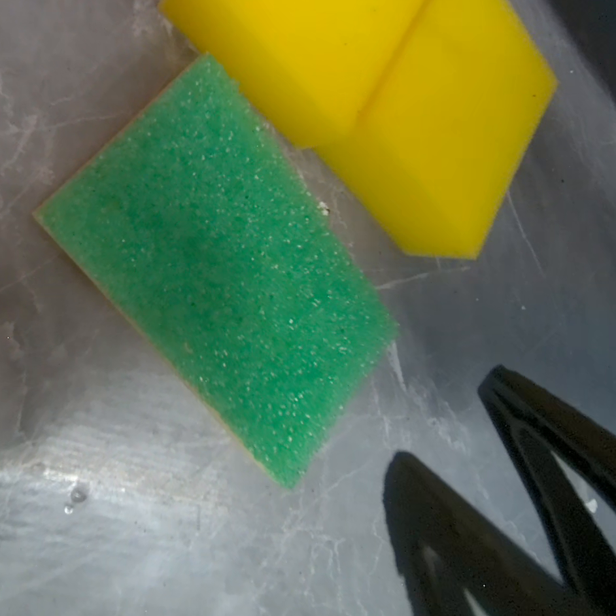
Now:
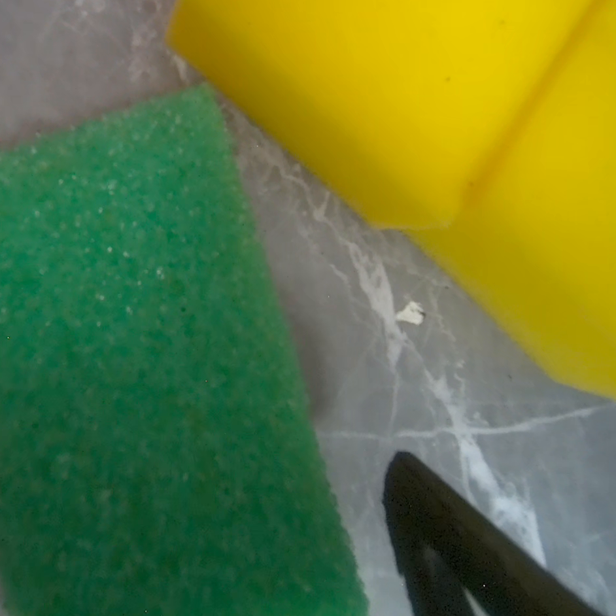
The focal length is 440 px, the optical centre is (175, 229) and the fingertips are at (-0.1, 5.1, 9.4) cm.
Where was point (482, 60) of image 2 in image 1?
[364, 33]
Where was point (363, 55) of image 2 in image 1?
[298, 25]
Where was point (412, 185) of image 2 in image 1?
[326, 111]
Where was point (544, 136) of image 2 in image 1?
[398, 83]
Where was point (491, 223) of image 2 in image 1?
[370, 136]
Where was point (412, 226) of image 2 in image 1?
[323, 142]
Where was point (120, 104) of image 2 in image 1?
[129, 54]
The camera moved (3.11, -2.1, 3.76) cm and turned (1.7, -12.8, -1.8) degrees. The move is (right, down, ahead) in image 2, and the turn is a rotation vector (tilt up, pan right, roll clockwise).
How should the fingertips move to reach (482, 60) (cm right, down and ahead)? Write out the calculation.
In image 1: (364, 33)
Lens distortion: small, but non-square pixels can throw off triangulation
Depth ≈ 9.1 cm
Right of the camera ≈ 6.4 cm
Down from the camera ≈ -3.3 cm
Offset = (right, down, depth) - fingertips = (6.4, -3.3, 9.1) - (-0.1, 5.1, 9.4) = (6.5, -8.4, -0.3) cm
Would the fingertips close on that exact spot? no
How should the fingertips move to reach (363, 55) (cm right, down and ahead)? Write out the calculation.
In image 1: (298, 25)
Lens distortion: small
Without the rotation = (298, 25) rotated by (-1.7, 12.8, 1.8) degrees = (417, 28)
Shift in x = 417 - 363 = 54 px
Pixels from centre = 417 - 175 = 242 px
Depth = (focal length · move right - pixels from centre · move ahead) / shift = (440 · 3.11 - 242 · 3.76) / 54 = (1368.4 - 909.92) / 54 = 458.48 / 54 = 8.5 cm
Right of the camera ≈ 3.6 cm
Down from the camera ≈ -3.2 cm
Offset = (right, down, depth) - fingertips = (3.6, -3.2, 8.5) - (-0.1, 5.1, 9.4) = (3.7, -8.3, -0.9) cm
Would the fingertips close on that exact spot? no
